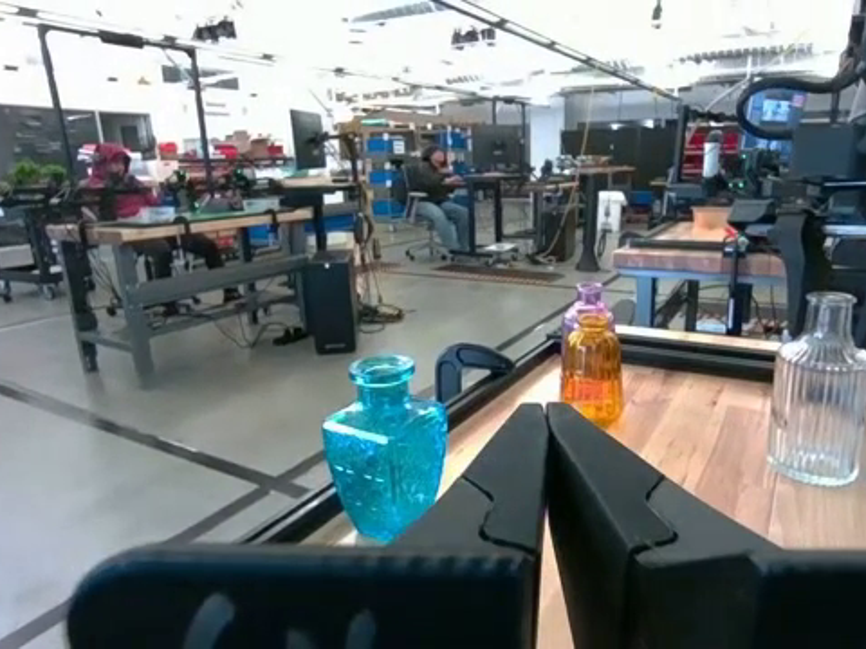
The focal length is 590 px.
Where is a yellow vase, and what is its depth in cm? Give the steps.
Pixel: (590, 359)
Endpoints: (563, 370), (621, 370)
Span in pixels = 621 - 563 = 58 px
True span ≈ 5.9 cm
Distance = focal length * true span / span in pixels = 590 * 5.9 / 58 = 60.0 cm
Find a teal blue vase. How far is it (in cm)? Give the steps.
Pixel: (386, 435)
Endpoints: (325, 448), (444, 448)
Span in pixels = 444 - 325 = 119 px
True span ≈ 8.4 cm
Distance = focal length * true span / span in pixels = 590 * 8.4 / 119 = 41.6 cm
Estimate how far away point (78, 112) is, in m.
4.790
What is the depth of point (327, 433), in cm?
40.9
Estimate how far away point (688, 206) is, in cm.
300.4
